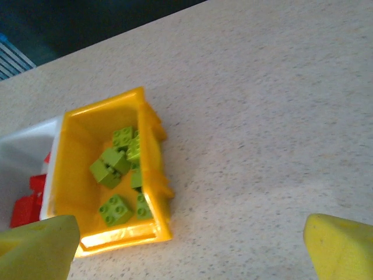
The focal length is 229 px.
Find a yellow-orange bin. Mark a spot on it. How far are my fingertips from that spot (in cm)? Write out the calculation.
Where the fingertips would meet: at (190, 227), depth: about 9.3 cm
Yellow-orange bin: at (76, 151), depth: about 30.0 cm
Forward = object depth - fingertip depth = 30.0 - 9.3 = 20.7 cm
Right of the fingertips: about -14.8 cm
Down from the fingertips: about -2.2 cm
Total distance = sqrt(forward^2 + right^2 + down^2) = sqrt(20.7^2 + (-14.8)^2 + (-2.2)^2) = 25.5 cm
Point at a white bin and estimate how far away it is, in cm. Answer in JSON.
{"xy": [23, 151], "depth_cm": 35.5}
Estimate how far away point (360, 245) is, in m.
0.065
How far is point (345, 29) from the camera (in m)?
0.331
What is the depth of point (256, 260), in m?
0.232
